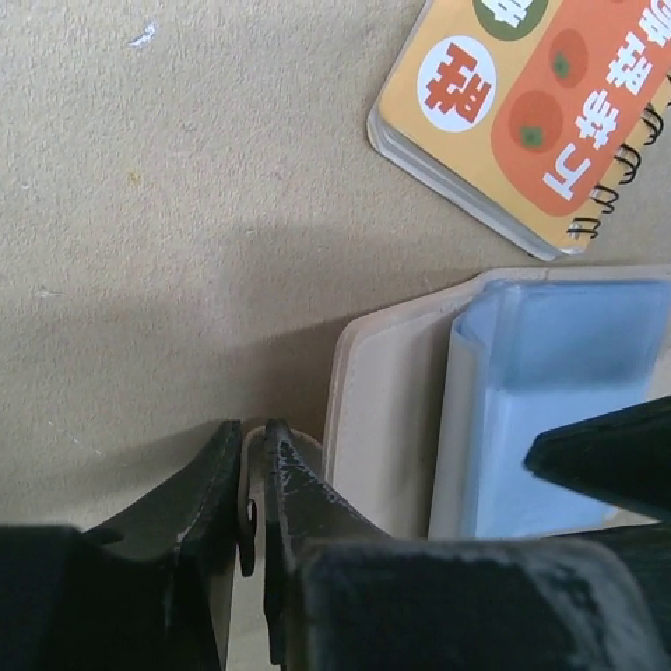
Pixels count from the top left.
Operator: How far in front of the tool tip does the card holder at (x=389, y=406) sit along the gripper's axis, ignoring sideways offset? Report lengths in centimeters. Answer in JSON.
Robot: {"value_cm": 1.9}
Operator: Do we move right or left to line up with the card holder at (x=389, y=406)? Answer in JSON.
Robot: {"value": "right"}
